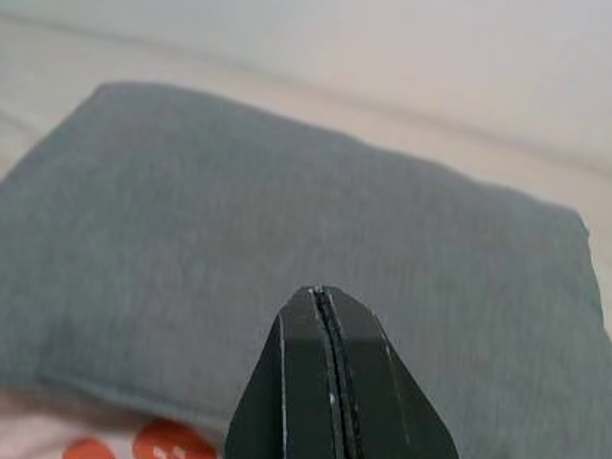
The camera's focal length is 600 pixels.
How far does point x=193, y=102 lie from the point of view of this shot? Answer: 382 mm.
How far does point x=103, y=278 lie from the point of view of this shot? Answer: 271 mm.
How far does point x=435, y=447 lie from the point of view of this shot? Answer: 75 mm.
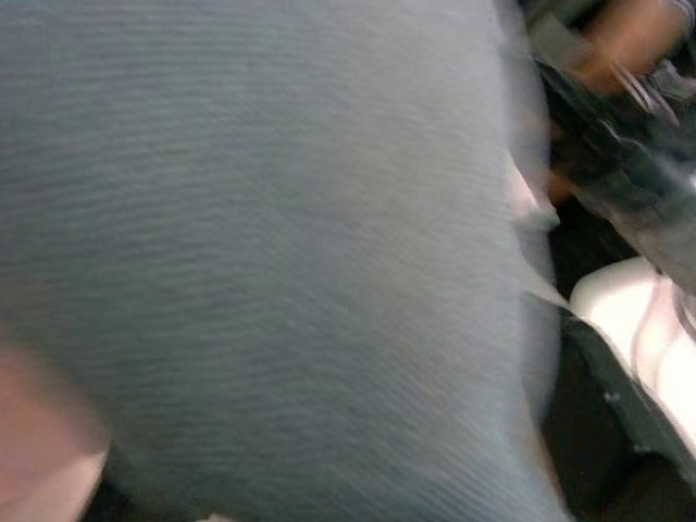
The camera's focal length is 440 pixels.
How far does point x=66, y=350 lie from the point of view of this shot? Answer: 56 mm.
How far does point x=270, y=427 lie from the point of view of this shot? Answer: 56 mm.
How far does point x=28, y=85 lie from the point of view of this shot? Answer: 52 mm.
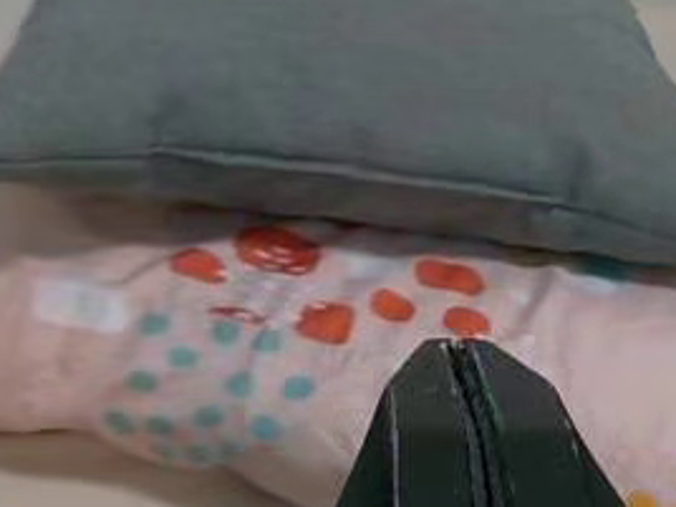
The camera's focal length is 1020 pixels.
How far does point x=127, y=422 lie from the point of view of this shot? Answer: 508 mm.
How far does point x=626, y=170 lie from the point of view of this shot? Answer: 525 mm.
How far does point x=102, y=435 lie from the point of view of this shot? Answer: 518 mm.
